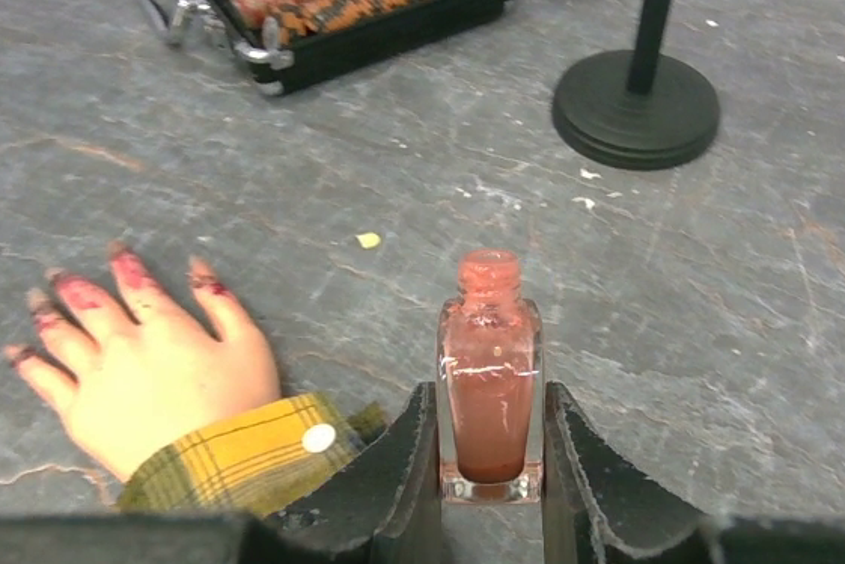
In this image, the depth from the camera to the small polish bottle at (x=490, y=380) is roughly 12 cm.
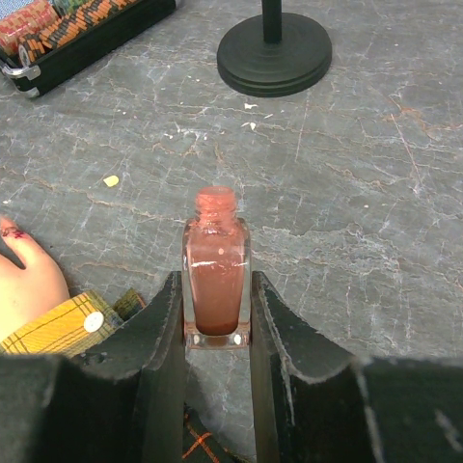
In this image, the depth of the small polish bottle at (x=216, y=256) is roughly 12 cm.
